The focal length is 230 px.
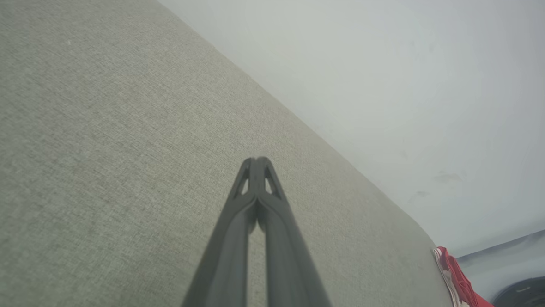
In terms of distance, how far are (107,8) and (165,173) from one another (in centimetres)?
24.5

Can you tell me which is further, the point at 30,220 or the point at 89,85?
the point at 89,85

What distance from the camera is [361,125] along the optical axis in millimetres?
698

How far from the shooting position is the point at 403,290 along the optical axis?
0.348m

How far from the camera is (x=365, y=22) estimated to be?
20.82 inches

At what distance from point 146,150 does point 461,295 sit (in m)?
0.660

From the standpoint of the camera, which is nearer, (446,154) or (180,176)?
(180,176)

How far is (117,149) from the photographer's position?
17.8 centimetres

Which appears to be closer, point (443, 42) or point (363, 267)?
point (363, 267)

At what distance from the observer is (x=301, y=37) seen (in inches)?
22.22

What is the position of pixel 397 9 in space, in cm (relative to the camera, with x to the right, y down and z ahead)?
(29.0, -33.1, 50.7)

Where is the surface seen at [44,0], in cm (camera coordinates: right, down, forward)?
(-23.9, -16.0, 20.9)

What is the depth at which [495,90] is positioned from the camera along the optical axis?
587mm

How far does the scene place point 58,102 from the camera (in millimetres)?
166

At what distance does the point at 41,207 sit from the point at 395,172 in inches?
34.49

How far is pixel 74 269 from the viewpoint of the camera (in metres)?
0.130

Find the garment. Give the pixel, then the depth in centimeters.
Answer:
[464,294], 47.2 centimeters

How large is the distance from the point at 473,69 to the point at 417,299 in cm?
56.8
